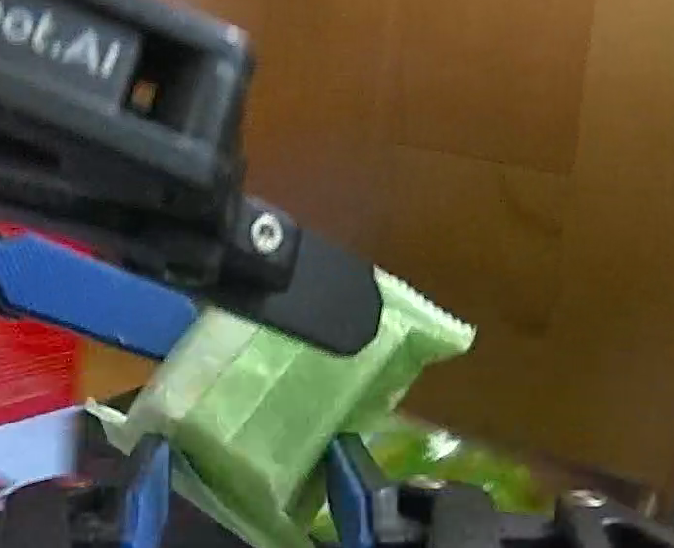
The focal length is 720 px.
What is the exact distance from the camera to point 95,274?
16.7cm

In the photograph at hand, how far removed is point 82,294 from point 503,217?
0.775 feet

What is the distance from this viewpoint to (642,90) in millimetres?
308

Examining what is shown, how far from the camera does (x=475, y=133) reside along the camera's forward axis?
34.7 centimetres

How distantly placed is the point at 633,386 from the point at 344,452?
268 millimetres

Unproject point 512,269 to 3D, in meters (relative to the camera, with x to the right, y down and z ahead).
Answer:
(0.088, -0.002, 0.356)

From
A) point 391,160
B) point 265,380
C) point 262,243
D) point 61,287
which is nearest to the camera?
point 262,243

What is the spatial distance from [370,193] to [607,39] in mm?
145

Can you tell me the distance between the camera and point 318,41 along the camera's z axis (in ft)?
1.226

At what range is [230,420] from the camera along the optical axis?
13.5 centimetres

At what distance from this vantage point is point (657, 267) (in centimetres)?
32.5

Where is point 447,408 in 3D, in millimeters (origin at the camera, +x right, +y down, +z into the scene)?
(61, 73, 391)

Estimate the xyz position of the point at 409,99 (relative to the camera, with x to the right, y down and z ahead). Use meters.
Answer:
(0.038, -0.087, 0.358)

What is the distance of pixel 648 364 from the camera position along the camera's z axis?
1.125 ft

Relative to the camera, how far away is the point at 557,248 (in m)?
0.344

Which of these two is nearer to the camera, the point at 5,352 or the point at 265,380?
the point at 265,380

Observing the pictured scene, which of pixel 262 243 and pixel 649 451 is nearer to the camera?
pixel 262 243

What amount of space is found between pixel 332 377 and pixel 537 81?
239 millimetres

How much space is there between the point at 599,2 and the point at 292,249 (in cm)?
26.1

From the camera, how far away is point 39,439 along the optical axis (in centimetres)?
38.9

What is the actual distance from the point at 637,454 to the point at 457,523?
1.028 feet

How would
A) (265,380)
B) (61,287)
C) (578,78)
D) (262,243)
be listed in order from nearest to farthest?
(262,243), (265,380), (61,287), (578,78)

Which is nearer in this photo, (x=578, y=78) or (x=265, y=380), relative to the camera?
(x=265, y=380)
